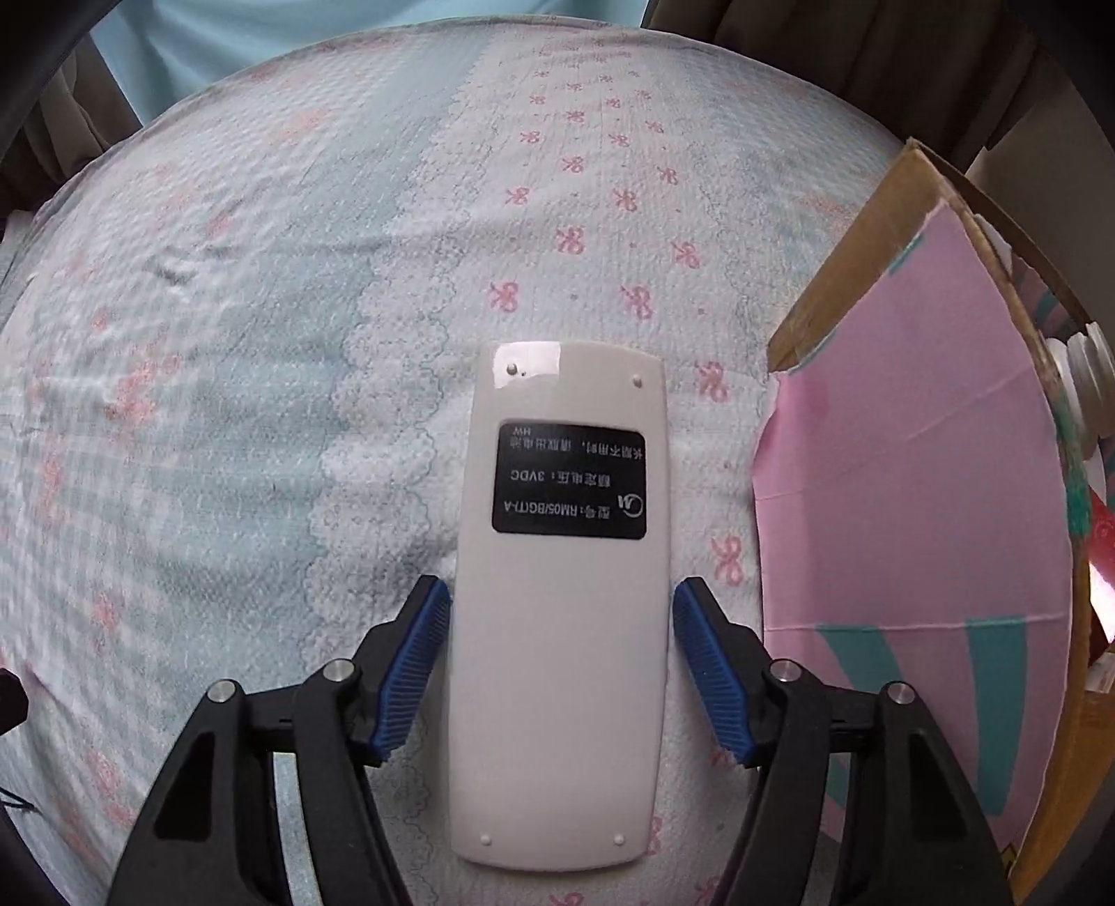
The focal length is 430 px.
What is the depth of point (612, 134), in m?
0.20
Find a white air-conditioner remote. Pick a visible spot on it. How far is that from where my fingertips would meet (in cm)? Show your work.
Where the fingertips would meet: pixel (562, 594), depth ≈ 12.9 cm
White air-conditioner remote: pixel (555, 677), depth ≈ 10.6 cm
Forward = object depth - fingertip depth = 10.6 - 12.9 = -2.3 cm
Right of the fingertips ≈ -0.2 cm
Down from the fingertips ≈ 1.8 cm
Total distance = √(forward² + right² + down²) = √((-2.3)² + (-0.2)² + 1.8²) = 2.9 cm
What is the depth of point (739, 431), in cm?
14.6
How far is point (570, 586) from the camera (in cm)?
11.7
